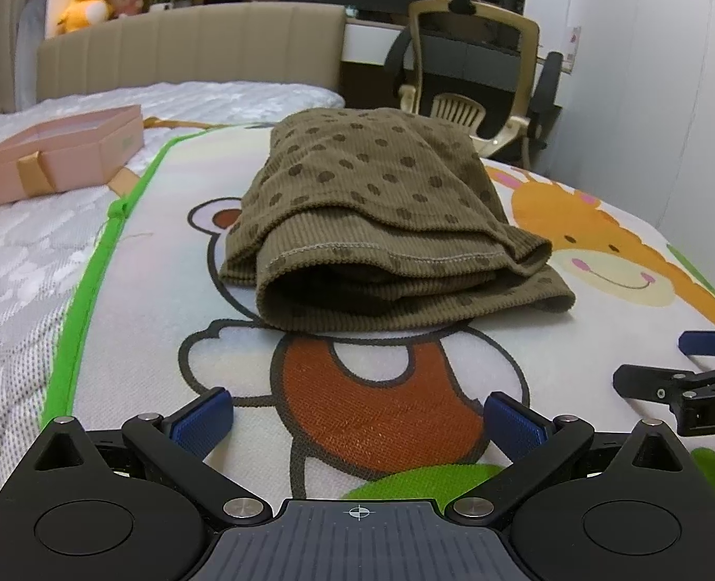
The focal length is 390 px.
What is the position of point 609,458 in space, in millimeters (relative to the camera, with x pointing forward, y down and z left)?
(76, 41, -63)

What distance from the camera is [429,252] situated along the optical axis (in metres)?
0.20

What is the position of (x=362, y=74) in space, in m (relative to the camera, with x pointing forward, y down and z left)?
(1.401, -0.870, -0.019)

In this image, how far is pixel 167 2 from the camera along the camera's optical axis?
4.089 feet

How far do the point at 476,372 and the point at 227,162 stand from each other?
33.6 centimetres

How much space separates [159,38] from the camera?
1.14m

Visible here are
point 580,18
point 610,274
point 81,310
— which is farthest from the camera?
point 580,18

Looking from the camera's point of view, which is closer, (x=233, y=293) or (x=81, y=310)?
(x=81, y=310)

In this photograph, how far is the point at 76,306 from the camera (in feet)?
0.51

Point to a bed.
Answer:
(2, 268)

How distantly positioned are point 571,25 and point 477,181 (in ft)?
5.21

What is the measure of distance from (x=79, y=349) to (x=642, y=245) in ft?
1.67

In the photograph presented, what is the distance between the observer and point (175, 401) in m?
0.13

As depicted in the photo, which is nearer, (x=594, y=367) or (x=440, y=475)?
(x=440, y=475)

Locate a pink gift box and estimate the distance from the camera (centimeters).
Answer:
(60, 154), 30.4 centimeters

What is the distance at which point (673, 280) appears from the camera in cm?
30.6

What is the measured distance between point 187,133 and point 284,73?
0.90 metres

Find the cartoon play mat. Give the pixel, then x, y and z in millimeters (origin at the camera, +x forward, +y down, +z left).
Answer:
(387,415), at (149, 49, -12)

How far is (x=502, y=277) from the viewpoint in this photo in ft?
0.75

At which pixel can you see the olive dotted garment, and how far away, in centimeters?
(383, 227), 20.2 centimeters

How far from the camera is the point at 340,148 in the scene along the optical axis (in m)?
0.23
